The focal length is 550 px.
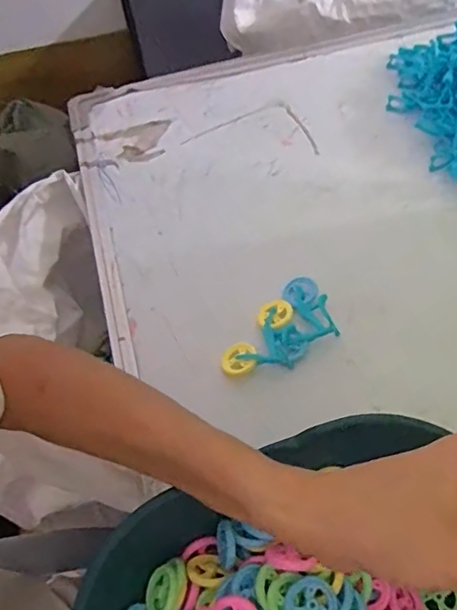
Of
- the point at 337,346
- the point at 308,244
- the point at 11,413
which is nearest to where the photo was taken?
the point at 11,413

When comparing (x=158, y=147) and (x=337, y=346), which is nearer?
(x=337, y=346)

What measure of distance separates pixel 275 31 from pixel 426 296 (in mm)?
425

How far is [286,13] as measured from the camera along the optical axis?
2.312ft

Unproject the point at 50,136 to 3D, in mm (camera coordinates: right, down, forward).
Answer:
(-344, -324, 1111)

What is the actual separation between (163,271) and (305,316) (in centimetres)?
13.3

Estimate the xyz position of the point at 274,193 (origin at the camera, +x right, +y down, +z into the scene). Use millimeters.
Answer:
(44, -104, 530)

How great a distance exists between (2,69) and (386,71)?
92.5cm

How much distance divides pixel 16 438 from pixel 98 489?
0.080 m

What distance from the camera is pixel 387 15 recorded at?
670mm

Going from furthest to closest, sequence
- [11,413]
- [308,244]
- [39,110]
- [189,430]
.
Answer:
[39,110]
[308,244]
[11,413]
[189,430]

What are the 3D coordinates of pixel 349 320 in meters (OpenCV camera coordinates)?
(0.099, 0.013, 0.447)

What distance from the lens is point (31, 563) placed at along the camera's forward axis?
1.586ft

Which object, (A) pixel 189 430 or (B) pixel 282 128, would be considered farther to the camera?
(B) pixel 282 128

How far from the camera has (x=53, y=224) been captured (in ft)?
1.893

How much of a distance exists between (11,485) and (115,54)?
1035 millimetres

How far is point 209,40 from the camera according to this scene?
43.19 inches

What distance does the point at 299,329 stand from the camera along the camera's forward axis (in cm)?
44.1

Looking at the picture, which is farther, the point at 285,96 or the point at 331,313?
the point at 285,96

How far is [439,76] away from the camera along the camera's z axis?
551mm

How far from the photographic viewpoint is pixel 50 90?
1.312m

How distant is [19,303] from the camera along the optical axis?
19.28 inches

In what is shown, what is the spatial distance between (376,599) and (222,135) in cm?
45.2
